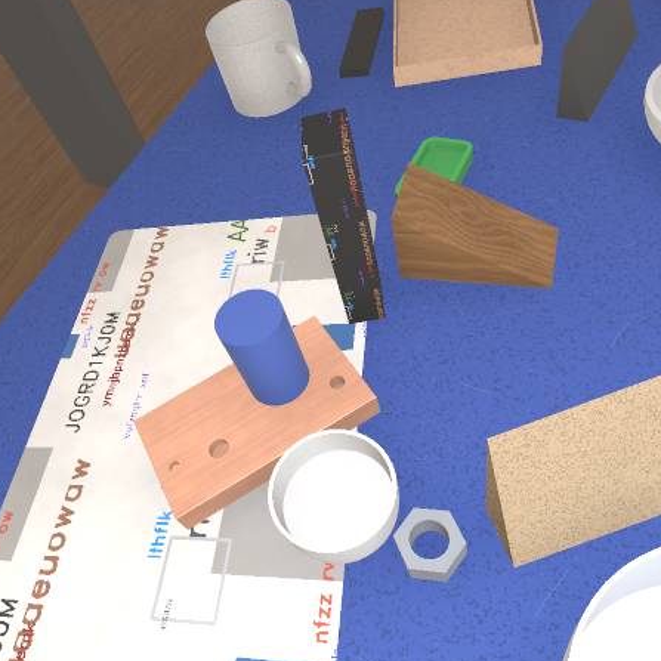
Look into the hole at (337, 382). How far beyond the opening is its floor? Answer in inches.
0.4 inches

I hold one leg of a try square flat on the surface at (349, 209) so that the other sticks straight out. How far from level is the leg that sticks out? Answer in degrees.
0 degrees

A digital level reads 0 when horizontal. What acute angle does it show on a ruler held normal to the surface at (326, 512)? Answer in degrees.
90 degrees

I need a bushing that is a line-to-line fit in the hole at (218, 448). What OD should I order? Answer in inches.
0.5 inches

